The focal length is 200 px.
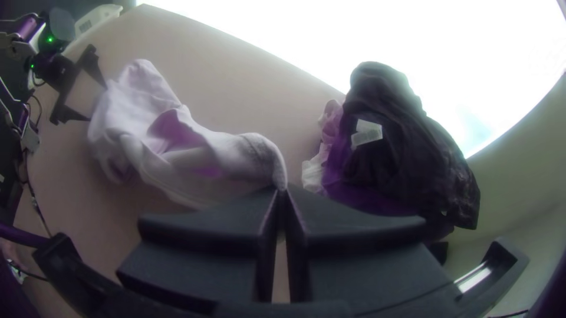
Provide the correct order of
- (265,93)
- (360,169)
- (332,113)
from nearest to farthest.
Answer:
1. (360,169)
2. (332,113)
3. (265,93)

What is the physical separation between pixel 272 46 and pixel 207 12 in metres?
0.323

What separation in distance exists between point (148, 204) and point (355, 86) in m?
0.409

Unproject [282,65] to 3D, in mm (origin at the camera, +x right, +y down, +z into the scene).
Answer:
(-3, -195, 541)

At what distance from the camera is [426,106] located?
21.82 inches

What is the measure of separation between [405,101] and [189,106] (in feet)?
1.379

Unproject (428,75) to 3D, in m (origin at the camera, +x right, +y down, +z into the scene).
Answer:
(0.442, -0.183, 0.481)

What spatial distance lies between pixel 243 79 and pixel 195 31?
27.3cm

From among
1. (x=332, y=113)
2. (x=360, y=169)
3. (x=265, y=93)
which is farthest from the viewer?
(x=265, y=93)

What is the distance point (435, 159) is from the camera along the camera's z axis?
242 mm

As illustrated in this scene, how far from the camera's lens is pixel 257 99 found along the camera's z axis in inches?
18.07

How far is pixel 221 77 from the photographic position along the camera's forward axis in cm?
47.0

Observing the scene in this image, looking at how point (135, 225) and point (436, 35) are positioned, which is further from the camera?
point (436, 35)

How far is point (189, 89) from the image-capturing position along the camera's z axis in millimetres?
429

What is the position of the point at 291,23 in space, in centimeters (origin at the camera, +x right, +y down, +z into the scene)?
(2.6, -37.1, 59.8)

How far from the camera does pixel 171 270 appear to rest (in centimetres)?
3.0

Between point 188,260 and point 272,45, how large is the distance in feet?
2.056

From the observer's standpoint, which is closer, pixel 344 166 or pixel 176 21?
pixel 344 166

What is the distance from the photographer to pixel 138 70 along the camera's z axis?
362 mm

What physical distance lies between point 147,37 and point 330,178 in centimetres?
67.1

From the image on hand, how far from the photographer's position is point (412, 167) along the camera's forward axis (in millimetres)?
237

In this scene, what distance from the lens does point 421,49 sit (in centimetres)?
44.4

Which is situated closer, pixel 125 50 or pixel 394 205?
pixel 394 205
